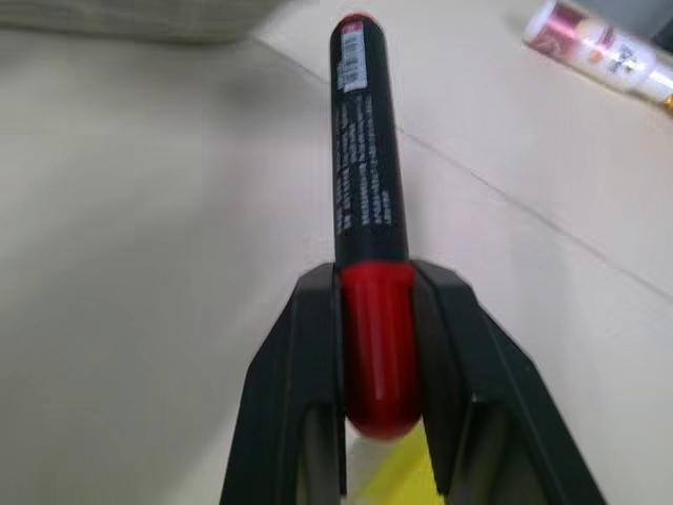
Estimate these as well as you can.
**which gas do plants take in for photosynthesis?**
Carbon dioxide

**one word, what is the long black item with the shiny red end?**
Marker

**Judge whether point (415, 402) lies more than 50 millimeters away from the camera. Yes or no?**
Yes

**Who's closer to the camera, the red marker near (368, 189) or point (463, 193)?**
The red marker near (368, 189)

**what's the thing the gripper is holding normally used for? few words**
Writing or drawing

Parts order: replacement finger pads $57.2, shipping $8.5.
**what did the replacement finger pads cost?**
The replacement finger pads cost $57.2.

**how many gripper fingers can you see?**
There are two gripper fingers in view.

